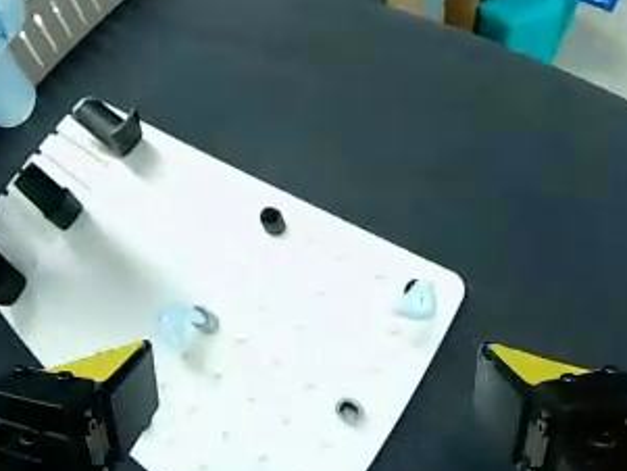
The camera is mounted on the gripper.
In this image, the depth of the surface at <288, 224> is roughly 227 millimeters.
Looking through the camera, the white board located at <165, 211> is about 241 millimeters away.
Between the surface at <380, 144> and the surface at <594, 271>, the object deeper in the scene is the surface at <380, 144>.
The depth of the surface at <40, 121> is 309 millimeters.
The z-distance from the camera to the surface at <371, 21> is 303 millimeters.
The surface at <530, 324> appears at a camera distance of 195 millimeters.
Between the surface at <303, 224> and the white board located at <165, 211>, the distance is 81 millimeters.
